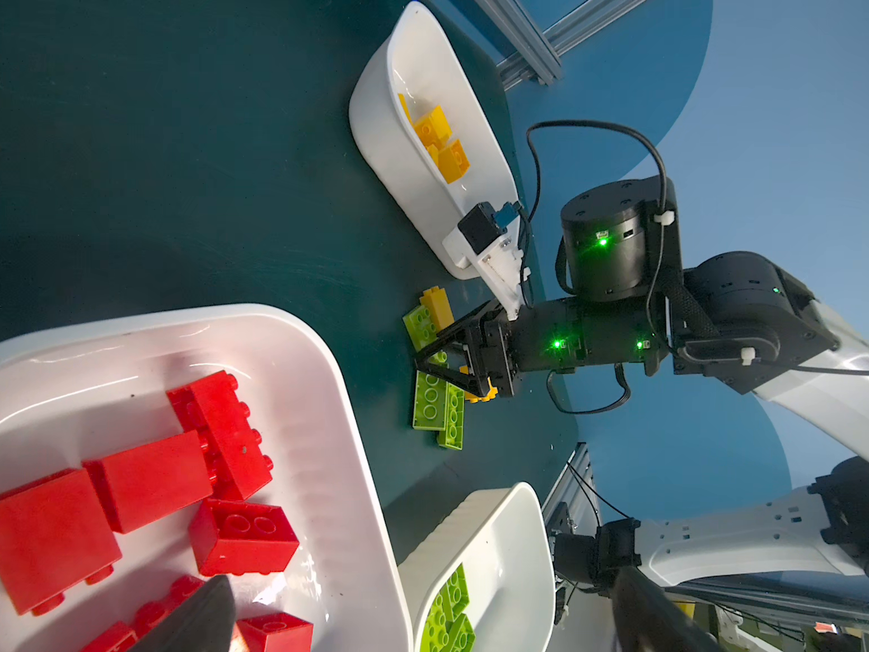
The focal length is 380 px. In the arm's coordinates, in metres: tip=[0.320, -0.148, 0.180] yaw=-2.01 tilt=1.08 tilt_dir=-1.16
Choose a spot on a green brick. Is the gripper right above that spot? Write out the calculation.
Green brick: at (467, 636)
Where the gripper would land: (168, 528)
Error right in the image ≈ 0.269 m
Error up in the image ≈ -0.118 m
Image right, in the arm's axes = (cos(yaw), sin(yaw)) = (cos(-2.01), sin(-2.01)) = (-0.425, -0.905)
Image up, in the arm's axes = (-sin(yaw), cos(yaw)) = (0.905, -0.425)
Move = error right * image right + error up * image up = 0.269 * (-0.425, -0.905) + (-0.118) * (0.905, -0.425) = (-0.221, -0.193) m
New position = tip + move = (0.320, -0.148) + (-0.221, -0.193) = (0.099, -0.341) m
Distance to move = sqrt((-0.221)^2 + (-0.193)^2) = 0.293 m
Lined up (within 0.02 m)? 0.293 >= 0.02, so no
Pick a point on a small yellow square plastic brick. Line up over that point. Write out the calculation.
Small yellow square plastic brick: at (433, 129)
Where the gripper would land: (168, 528)
Error right in the image ≈ 0.187 m
Error up in the image ≈ 0.357 m
Image right, in the arm's axes = (cos(yaw), sin(yaw)) = (cos(-2.01), sin(-2.01)) = (-0.425, -0.905)
Image up, in the arm's axes = (-sin(yaw), cos(yaw)) = (0.905, -0.425)
Move = error right * image right + error up * image up = 0.187 * (-0.425, -0.905) + 0.357 * (0.905, -0.425) = (0.244, -0.321) m
New position = tip + move = (0.320, -0.148) + (0.244, -0.321) = (0.564, -0.469) m
Distance to move = sqrt(0.244^2 + (-0.321)^2) = 0.403 m
Lined up already (within 0.02 m)? 0.403 >= 0.02, so no
